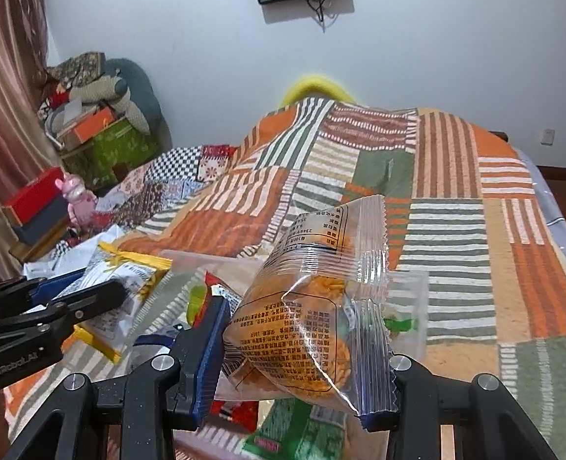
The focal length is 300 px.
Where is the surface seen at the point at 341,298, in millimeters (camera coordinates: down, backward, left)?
(21, -91, -18)

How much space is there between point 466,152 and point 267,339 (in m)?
0.55

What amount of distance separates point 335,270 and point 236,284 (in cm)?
16.4

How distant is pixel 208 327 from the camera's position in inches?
3.77

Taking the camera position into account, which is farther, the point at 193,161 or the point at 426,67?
the point at 426,67

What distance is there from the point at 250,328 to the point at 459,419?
0.07 meters

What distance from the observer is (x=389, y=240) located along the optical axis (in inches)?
16.56

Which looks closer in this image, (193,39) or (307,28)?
(307,28)

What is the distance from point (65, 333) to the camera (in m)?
0.12

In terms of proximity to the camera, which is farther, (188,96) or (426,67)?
(188,96)

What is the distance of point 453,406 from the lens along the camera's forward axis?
0.201ft

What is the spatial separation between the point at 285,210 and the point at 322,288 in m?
0.39

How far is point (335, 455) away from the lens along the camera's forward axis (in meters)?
0.12

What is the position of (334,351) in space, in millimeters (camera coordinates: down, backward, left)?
(35, -81, -15)

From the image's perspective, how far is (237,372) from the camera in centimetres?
10.3

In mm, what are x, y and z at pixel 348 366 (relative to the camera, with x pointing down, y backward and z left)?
(38, -79, -19)

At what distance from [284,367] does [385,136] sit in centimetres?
57.5

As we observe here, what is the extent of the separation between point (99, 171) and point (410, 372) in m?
1.67

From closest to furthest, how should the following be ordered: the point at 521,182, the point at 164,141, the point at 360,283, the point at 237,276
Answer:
the point at 360,283 < the point at 237,276 < the point at 521,182 < the point at 164,141

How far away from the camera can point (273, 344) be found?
0.09 metres

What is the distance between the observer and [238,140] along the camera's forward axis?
1626 mm

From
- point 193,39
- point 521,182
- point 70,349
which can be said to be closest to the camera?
point 70,349

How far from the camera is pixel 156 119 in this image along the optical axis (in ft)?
4.87
